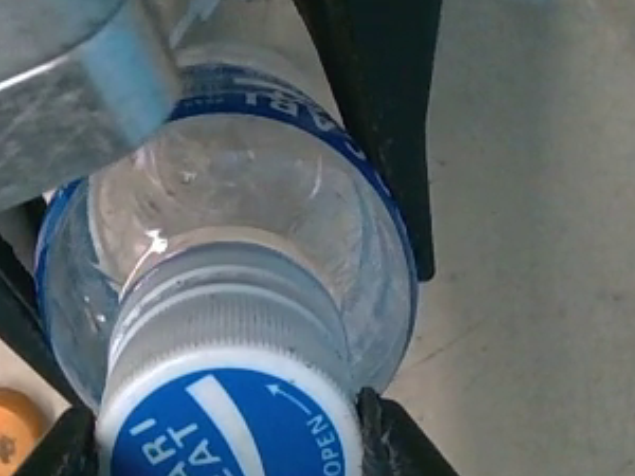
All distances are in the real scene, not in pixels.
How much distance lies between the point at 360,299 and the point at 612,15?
17.5cm

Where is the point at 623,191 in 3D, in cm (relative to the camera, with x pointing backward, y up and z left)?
(-27.1, 1.5, -9.5)

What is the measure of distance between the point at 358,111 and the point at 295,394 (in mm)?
56

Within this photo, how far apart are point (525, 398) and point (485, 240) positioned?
52 mm

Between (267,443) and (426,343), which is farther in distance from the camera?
(426,343)

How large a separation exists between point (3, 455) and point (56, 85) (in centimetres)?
21.6

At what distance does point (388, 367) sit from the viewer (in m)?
0.136

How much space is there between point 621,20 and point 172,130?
0.614 ft

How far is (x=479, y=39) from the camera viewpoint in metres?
0.257

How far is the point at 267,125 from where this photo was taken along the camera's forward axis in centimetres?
12.7

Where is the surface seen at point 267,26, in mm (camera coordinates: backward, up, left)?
(-246, 64, 15)

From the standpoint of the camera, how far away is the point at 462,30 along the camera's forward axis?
256mm

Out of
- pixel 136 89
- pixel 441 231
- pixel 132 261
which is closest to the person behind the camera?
pixel 136 89

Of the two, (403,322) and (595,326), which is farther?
(595,326)

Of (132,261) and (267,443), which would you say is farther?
(132,261)

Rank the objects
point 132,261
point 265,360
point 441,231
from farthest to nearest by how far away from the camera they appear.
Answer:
point 441,231, point 132,261, point 265,360

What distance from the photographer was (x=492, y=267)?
0.876 ft

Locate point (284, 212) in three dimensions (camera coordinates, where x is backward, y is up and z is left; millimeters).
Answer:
(-126, 4, 5)

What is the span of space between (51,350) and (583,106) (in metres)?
0.191

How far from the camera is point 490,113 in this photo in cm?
26.1

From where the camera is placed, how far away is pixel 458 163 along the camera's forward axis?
26.1 centimetres

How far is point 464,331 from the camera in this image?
0.880 ft

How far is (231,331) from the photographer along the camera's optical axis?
3.48 inches
